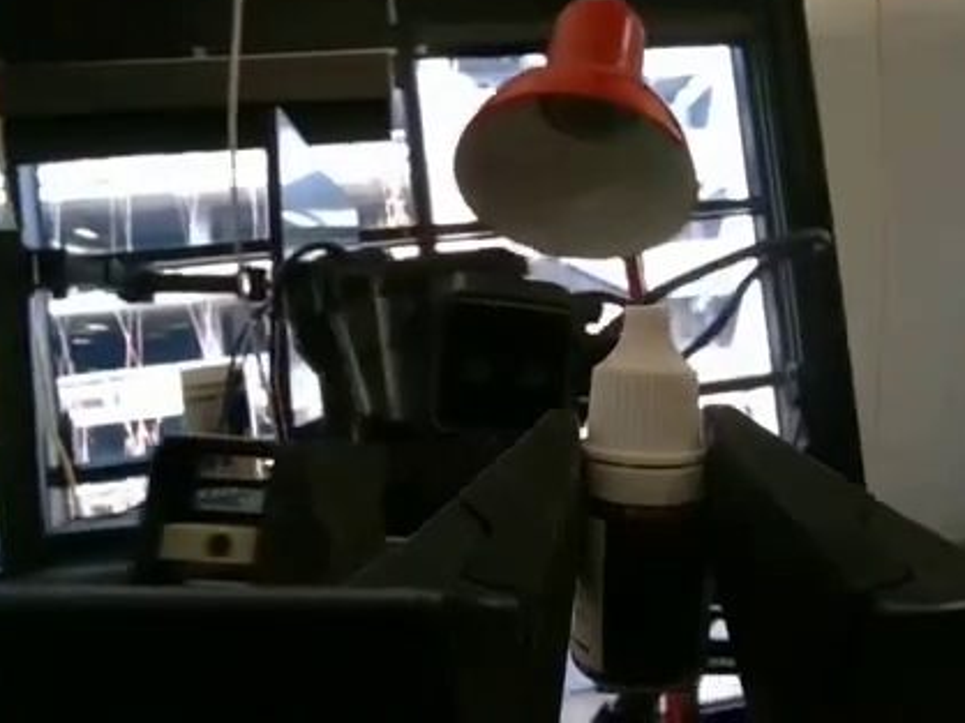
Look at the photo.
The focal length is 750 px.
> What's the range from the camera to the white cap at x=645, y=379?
approximately 9.3 centimetres
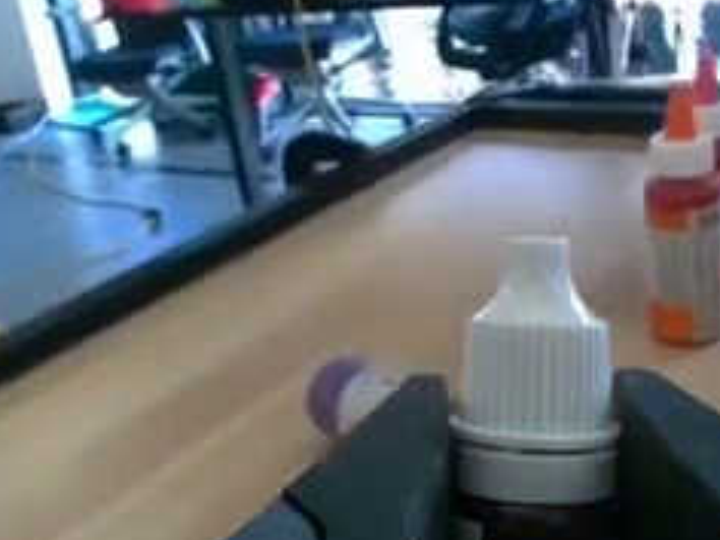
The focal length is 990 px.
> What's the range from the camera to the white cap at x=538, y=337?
approximately 9.5 centimetres
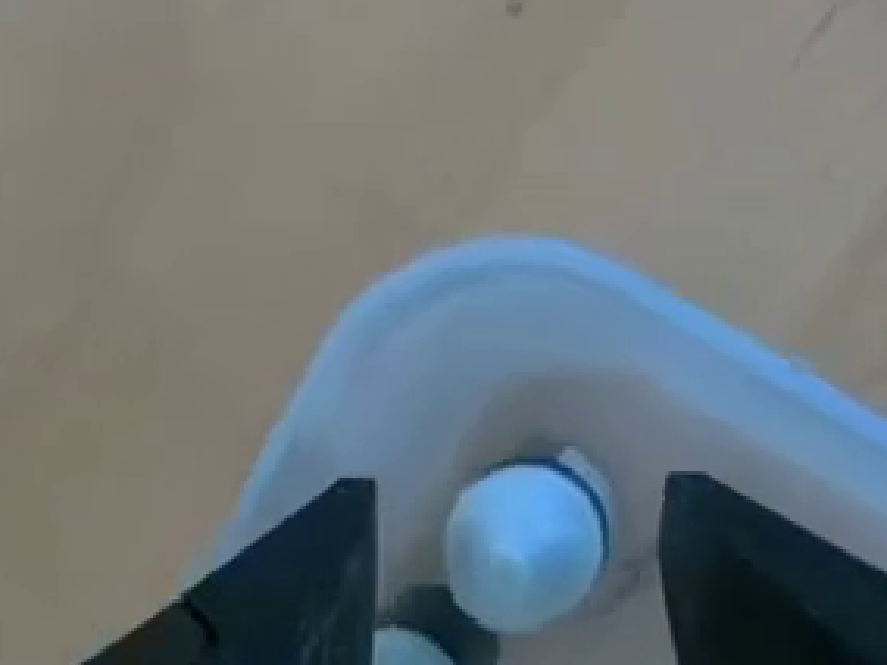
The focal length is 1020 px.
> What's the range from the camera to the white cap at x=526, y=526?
approximately 11.1 centimetres
